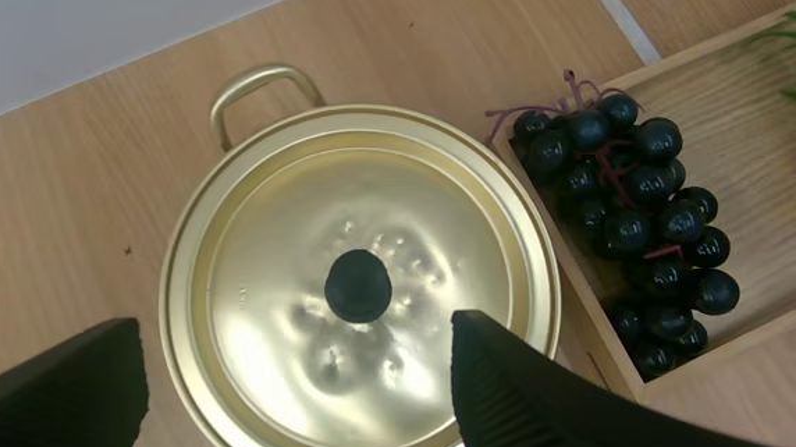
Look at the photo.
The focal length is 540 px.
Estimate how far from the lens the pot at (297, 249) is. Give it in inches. 9.4 inches
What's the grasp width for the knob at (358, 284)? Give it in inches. 1.0 inches
